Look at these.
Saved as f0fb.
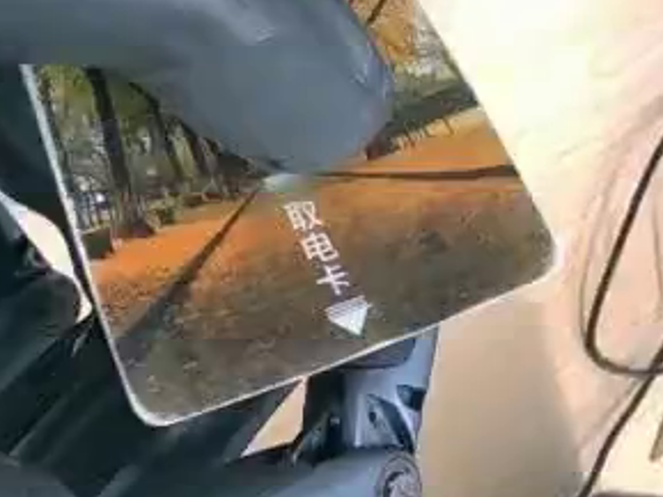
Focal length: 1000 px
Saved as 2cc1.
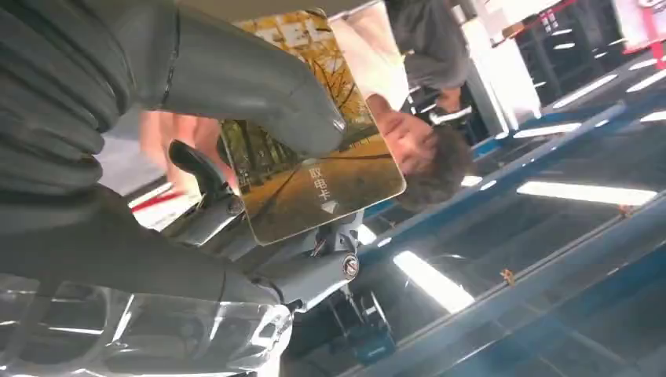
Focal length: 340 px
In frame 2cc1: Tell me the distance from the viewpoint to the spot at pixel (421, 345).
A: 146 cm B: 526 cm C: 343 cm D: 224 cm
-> D
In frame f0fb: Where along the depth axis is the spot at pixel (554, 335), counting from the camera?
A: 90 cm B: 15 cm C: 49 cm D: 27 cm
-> C
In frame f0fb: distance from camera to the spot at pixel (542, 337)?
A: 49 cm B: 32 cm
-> A
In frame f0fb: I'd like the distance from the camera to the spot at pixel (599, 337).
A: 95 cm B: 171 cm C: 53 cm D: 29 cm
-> C
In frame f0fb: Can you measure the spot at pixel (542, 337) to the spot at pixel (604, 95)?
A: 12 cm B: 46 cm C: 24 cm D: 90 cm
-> A
